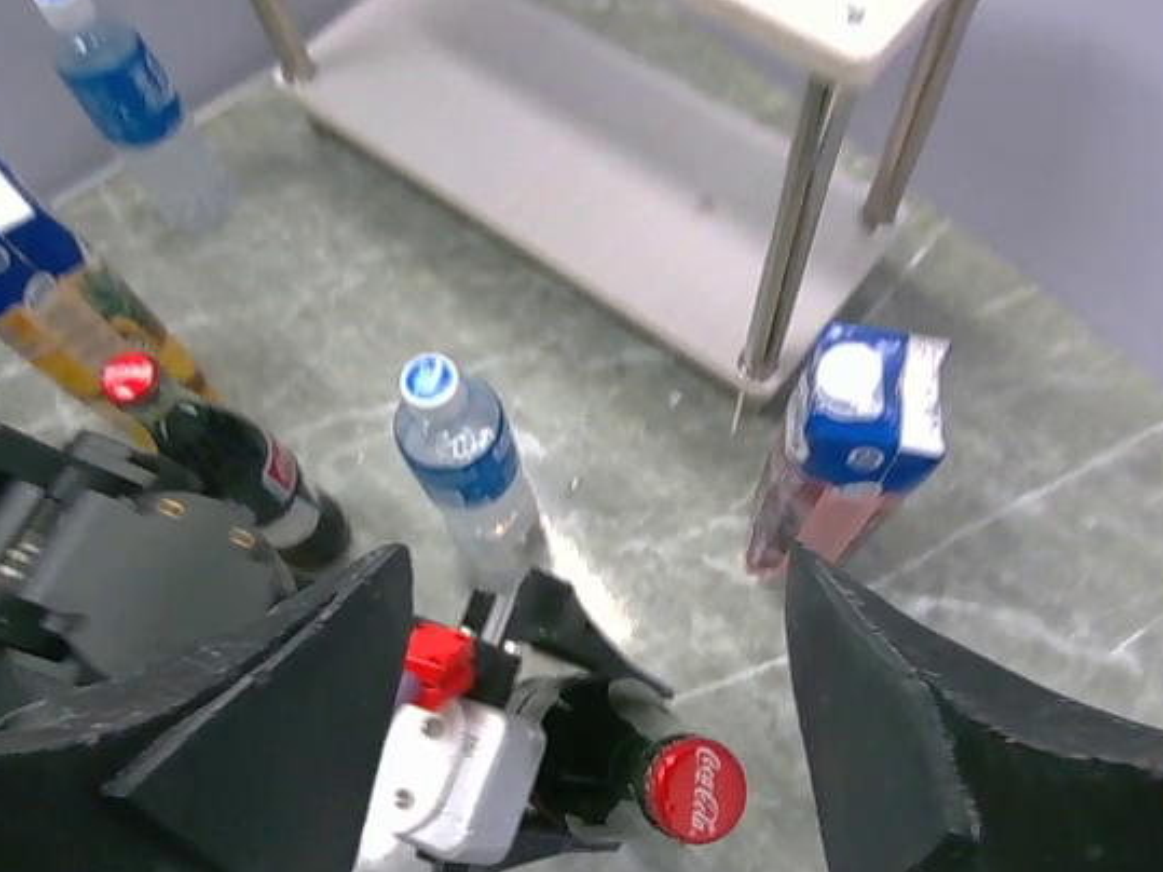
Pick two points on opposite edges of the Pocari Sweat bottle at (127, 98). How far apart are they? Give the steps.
True size ~ 6.2 cm
Endpoints: (95, 122), (163, 73)
Size in pixels = sqrt((163 - 95)**2 + (122 - 73)**2) = 84 px
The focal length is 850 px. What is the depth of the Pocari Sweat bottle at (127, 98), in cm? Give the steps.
Depth = focal length * true size / size in pixels = 850 * 6.2 / 84 = 62.7 cm
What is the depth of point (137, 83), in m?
0.605
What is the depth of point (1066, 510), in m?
0.617
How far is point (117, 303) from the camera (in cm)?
53.2
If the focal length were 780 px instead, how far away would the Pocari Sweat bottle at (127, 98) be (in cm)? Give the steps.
Depth = focal length * true size / size in pixels = 780 * 6.2 / 84 = 57.6 cm
